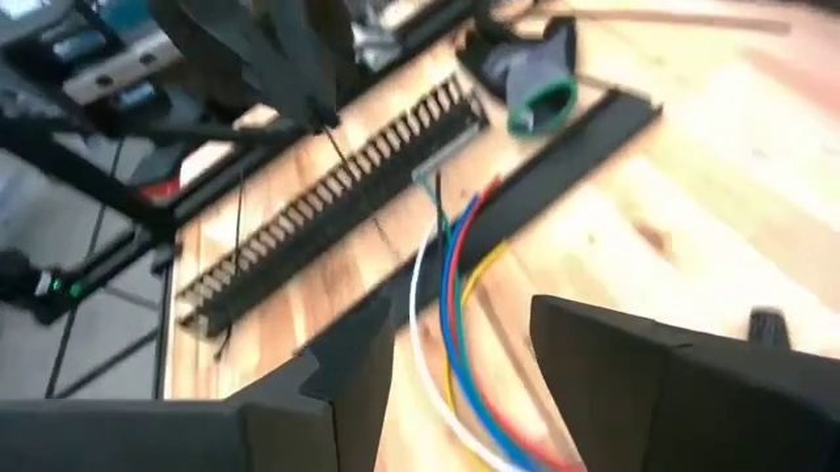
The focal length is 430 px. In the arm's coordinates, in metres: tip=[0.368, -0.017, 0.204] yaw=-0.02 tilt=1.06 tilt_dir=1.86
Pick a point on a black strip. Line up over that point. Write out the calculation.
Black strip: at (625, 112)
Where the gripper would land: (603, 445)
Offset right in the picture ≈ 0.082 m
Offset up in the picture ≈ 0.264 m
Picture right, in the arm's axes = (cos(yaw), sin(yaw)) = (cos(-0.02), sin(-0.02)) = (1.000, -0.020)
Picture up, in the arm's axes = (-sin(yaw), cos(yaw)) = (0.020, 1.000)
Move = offset right · picture right + offset up · picture up = 0.082 · (1.000, -0.020) + 0.264 · (0.020, 1.000) = (0.087, 0.262) m
Target = tip + move = (0.368, -0.017) + (0.087, 0.262) = (0.455, 0.245) m
Length of the move = √(0.087² + 0.262²) = 0.276 m
Already lined up (within 0.02 m)? 0.276 ≥ 0.02, so no
